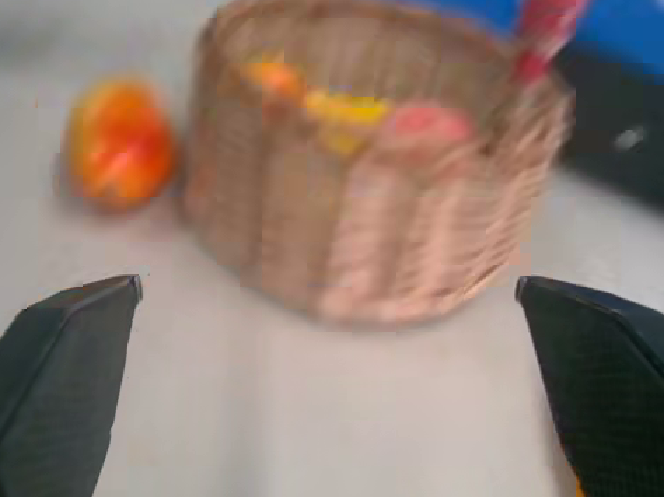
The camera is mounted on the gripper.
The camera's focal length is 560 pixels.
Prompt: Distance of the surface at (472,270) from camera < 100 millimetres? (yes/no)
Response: No

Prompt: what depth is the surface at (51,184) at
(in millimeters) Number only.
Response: 320

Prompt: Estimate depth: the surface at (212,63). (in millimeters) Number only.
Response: 250

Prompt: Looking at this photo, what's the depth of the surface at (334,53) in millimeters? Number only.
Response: 384

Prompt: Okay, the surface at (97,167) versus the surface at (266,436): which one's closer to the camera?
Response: surface at (266,436)

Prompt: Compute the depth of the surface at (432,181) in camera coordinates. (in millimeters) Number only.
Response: 231

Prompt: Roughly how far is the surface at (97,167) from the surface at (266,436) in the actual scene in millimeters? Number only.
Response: 156

